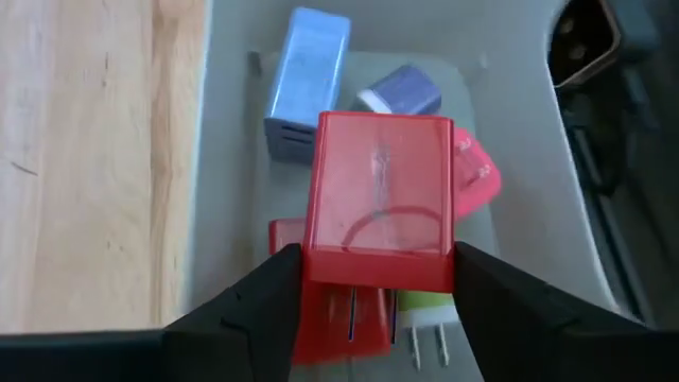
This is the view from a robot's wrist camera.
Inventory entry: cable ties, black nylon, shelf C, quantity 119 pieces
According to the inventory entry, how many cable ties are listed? The entry lists 119 pieces.
Is the pale blue block located at column 306, row 85 set back farther from the camera than the red translucent plastic block located at column 381, row 202? Yes or no? yes
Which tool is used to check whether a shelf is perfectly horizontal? A spirit level
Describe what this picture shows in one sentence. Black gripper fingers hold a red, boxy object above a pale grey bin containing several small colourful objects, with a light wooden surface to the left.
Camera-to-spot at column 225, row 319 range? (Unit: centimetres) The spot at column 225, row 319 sits about 6.1 cm away.
What's the spatial distance between the red translucent plastic block located at column 381, row 202 and the pale blue block located at column 306, row 85? (Unit: centimetres) About 6.9 cm, straight-line.
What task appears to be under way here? A gripper seems to be picking an item out of a bin or placing it in.
how far away is the spot at column 421, row 124 from the camera in this shot
(Unit: centimetres) That's 10.6 cm.
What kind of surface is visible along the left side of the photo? It is a light, wood-grained surface.
